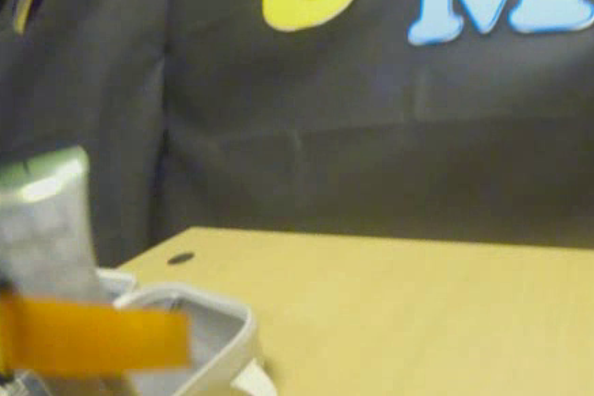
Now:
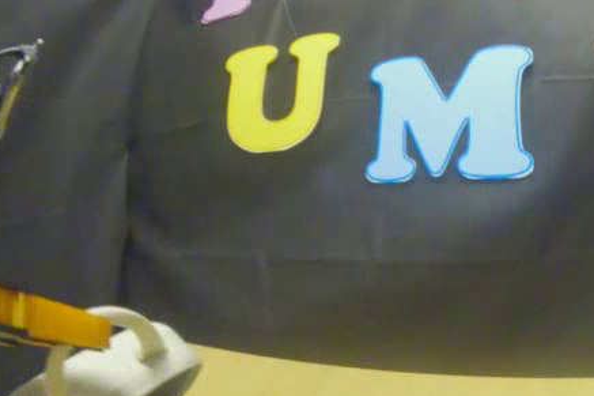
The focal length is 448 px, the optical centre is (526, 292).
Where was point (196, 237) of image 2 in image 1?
[228, 124]
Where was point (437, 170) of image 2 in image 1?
[486, 26]
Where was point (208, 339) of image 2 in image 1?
[237, 224]
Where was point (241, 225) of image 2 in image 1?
[275, 104]
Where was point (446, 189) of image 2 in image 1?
[496, 45]
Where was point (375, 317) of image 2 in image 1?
[418, 190]
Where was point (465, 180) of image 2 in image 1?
[518, 34]
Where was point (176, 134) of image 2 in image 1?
[208, 26]
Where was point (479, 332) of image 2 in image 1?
[535, 205]
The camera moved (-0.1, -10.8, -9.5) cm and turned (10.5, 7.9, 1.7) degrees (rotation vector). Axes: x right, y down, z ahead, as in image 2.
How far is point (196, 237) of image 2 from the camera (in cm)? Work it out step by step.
Same point in image 1: (228, 124)
Lens distortion: too large to triangulate
Depth by eye ≈ 76.3 cm
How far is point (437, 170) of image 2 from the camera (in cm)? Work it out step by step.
Same point in image 1: (486, 26)
Lens distortion: too large to triangulate
Depth by eye ≈ 73.4 cm
